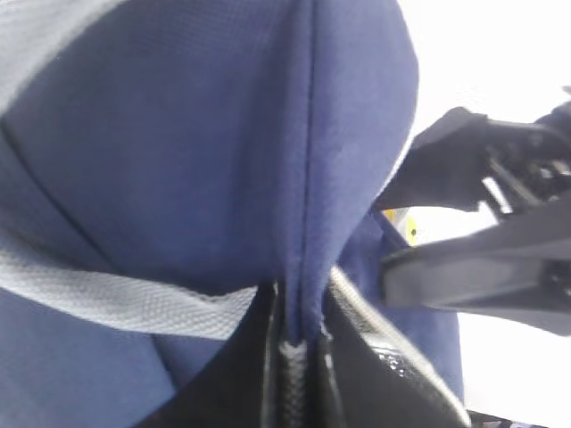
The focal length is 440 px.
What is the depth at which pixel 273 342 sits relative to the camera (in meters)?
0.087

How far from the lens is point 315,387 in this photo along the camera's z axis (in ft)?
0.281

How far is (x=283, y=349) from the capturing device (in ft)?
0.286

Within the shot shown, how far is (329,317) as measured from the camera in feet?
0.313

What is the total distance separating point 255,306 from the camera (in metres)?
0.101

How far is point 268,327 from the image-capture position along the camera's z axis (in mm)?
91

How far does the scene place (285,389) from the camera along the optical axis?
0.084 metres

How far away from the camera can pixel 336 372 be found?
0.076 meters
